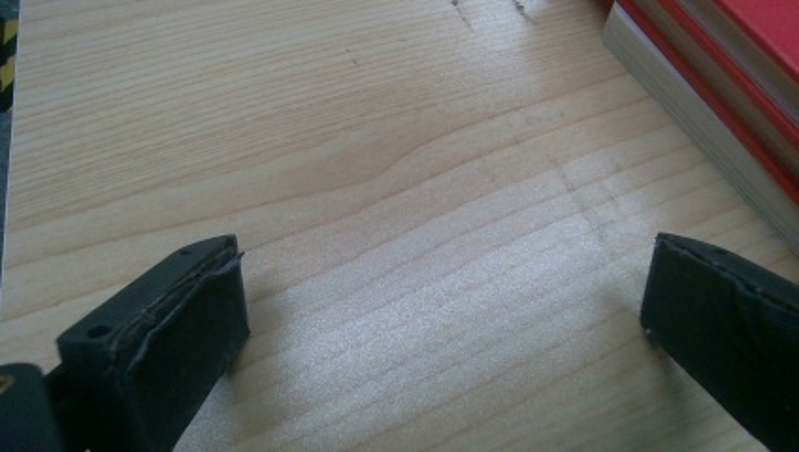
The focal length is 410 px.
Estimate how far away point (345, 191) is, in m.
0.113
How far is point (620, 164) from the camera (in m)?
0.116
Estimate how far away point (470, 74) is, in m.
0.132
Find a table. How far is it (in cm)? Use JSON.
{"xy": [330, 142], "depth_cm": 12.1}
